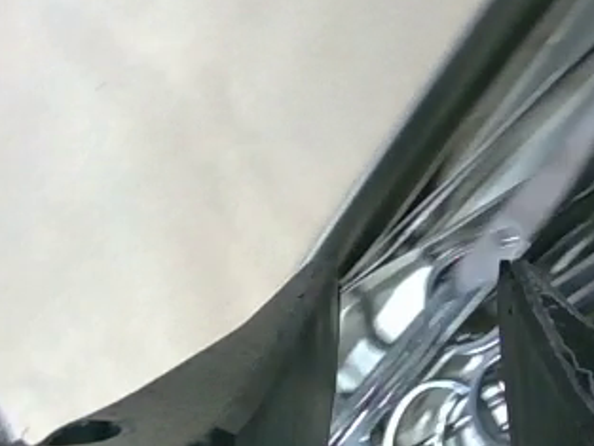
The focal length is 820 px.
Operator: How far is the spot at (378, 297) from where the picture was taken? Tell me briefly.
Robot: I'd say 8.4 in.
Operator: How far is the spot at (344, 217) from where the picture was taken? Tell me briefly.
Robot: I'd say 8.5 in.
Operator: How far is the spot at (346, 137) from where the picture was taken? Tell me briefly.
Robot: I'd say 8.7 in.
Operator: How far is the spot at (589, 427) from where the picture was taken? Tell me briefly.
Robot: I'd say 2.9 in.
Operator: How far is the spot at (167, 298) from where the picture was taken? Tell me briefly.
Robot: I'd say 10.4 in.
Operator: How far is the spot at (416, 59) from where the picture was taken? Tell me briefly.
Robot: I'd say 8.2 in.
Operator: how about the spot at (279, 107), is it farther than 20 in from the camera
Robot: Nope.
